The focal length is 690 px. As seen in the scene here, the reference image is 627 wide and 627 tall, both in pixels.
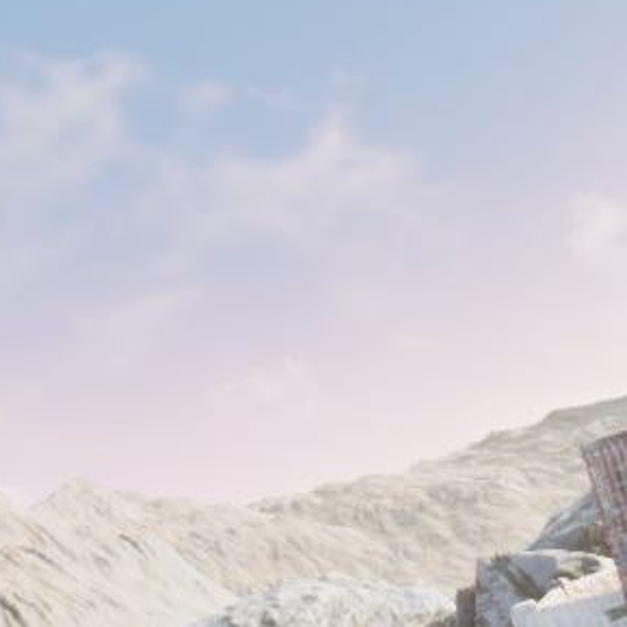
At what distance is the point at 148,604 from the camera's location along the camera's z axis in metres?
78.4

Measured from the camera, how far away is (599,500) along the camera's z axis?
44.8 ft

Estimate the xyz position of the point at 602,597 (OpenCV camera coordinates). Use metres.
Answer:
(7.42, 7.09, 17.50)

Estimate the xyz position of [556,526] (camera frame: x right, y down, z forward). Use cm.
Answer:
(1170, 986, 3254)

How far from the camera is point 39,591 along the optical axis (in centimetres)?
6695

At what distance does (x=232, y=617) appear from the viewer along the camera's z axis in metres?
39.2

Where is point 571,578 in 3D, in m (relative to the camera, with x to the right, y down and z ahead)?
(10.30, 10.19, 27.12)

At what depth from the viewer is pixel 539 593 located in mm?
27053

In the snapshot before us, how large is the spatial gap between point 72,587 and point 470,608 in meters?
52.0

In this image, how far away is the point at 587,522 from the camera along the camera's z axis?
31.8m

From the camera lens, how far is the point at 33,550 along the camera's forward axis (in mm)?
77963

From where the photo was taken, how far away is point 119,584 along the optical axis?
8526 centimetres

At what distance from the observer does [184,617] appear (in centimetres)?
8271
